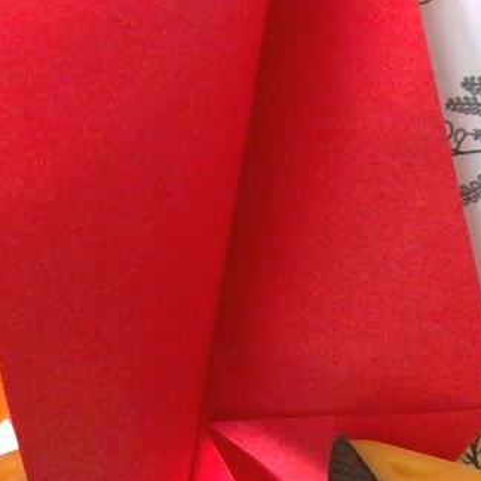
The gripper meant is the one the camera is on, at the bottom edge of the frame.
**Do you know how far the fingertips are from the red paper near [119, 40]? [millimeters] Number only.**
66

